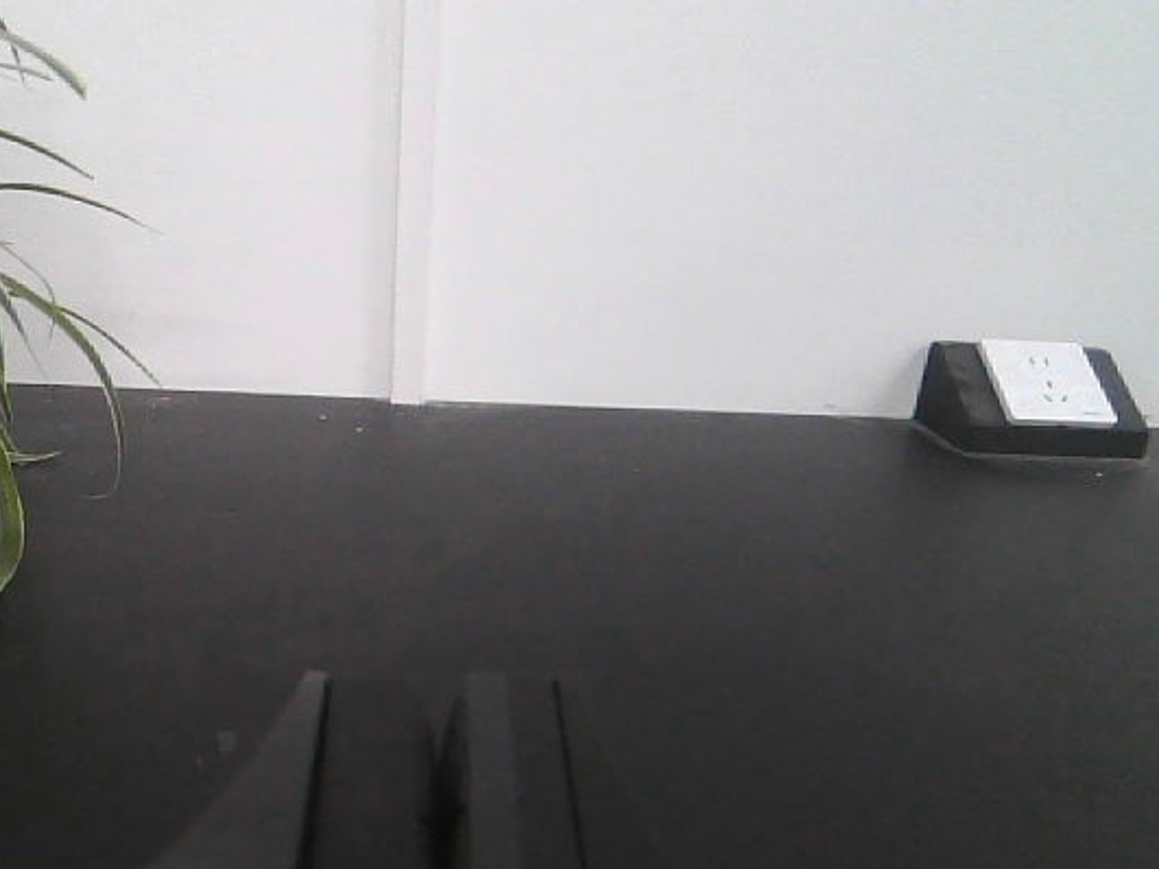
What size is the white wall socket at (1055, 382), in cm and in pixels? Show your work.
True size ≈ 8.9 cm
Endpoints: (991, 381), (1100, 384)
Apparent size = sqrt((1100 - 991)^2 + (384 - 381)^2) = 109 px
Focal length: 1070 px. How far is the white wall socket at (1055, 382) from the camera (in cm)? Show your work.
Depth = focal length * true size / apparent size = 1070 * 8.9 / 109 = 87.4 cm
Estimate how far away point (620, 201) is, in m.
0.85
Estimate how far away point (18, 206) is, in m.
0.83
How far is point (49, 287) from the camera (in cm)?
85.1
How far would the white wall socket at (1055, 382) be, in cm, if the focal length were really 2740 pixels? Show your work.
Depth = focal length * true size / apparent size = 2740 * 8.9 / 109 = 223.7 cm
